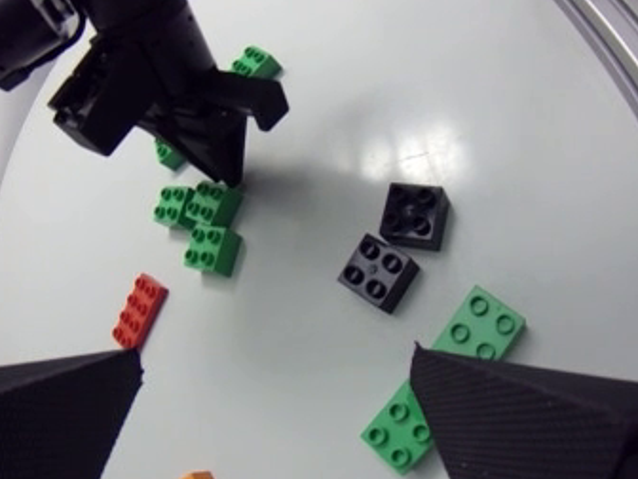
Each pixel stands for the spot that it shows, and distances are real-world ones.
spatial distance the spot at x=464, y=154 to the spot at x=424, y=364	0.168m
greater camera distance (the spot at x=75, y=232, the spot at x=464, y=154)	the spot at x=75, y=232
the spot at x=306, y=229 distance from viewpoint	0.284m
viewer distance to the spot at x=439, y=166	0.252m
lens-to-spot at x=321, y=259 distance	0.270m
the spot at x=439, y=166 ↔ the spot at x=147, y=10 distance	0.192m
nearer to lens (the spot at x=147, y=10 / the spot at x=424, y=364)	the spot at x=424, y=364
